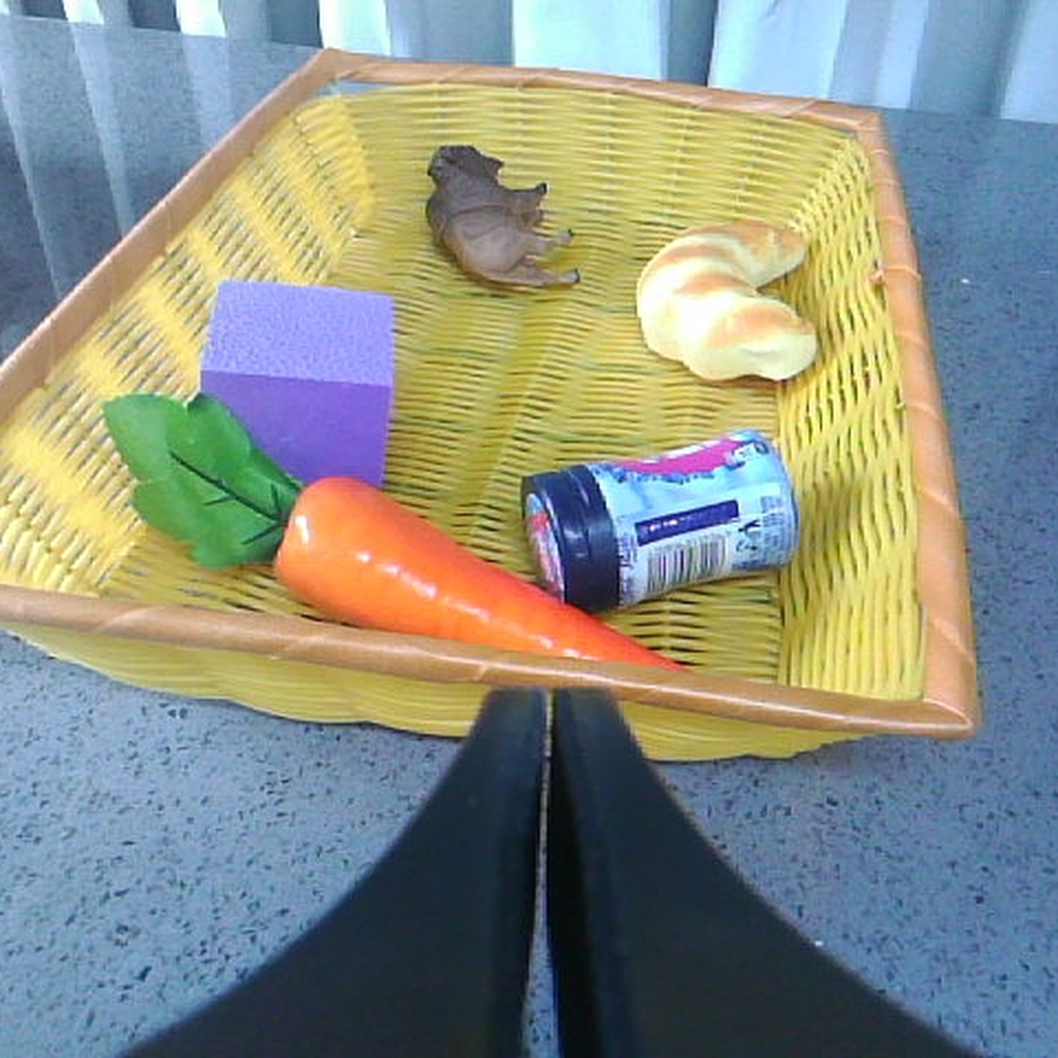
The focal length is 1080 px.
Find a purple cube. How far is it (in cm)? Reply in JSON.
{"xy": [300, 358], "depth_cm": 35.4}
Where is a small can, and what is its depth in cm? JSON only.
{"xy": [629, 530], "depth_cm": 33.0}
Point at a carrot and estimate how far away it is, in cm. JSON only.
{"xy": [360, 556], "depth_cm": 32.4}
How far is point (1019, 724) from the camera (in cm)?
34.5
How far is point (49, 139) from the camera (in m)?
0.63
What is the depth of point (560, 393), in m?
0.46
